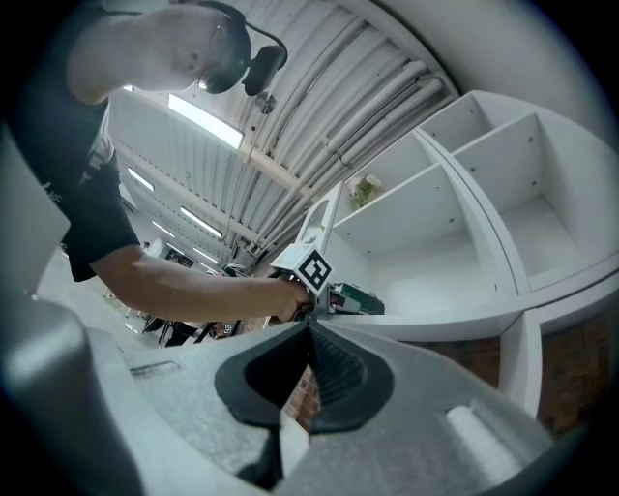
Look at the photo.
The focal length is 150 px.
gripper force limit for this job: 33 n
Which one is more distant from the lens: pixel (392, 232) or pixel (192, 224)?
pixel (192, 224)
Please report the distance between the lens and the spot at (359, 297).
about 0.32 m
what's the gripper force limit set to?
the gripper force limit is 33 n.
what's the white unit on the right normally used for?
storing or displaying things
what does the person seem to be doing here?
handling something at a shelf with a gripper
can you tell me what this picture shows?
a fisheye view past a gripper's dark fingertips shows a person in a dark t-shirt and headset reaching toward a white shelving unit, under a ceiling with pipes and strip lights.
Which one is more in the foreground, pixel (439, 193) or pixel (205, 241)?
pixel (439, 193)
